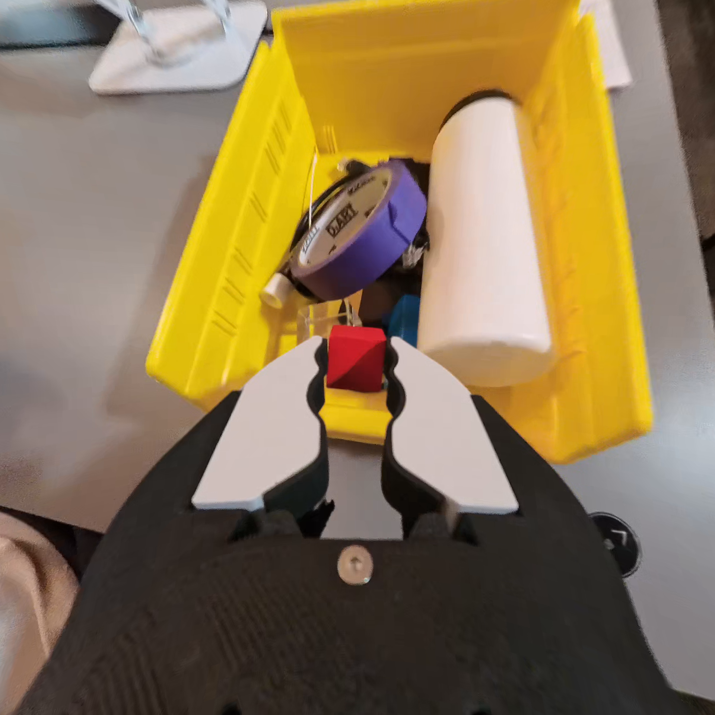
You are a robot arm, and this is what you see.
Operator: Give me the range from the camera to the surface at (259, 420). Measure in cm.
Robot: 8.4 centimetres.
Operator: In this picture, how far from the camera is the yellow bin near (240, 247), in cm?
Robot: 19.7 centimetres.
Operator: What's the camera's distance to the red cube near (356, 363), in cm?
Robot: 13.5 centimetres.
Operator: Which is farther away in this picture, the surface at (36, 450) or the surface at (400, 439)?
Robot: The surface at (36, 450).
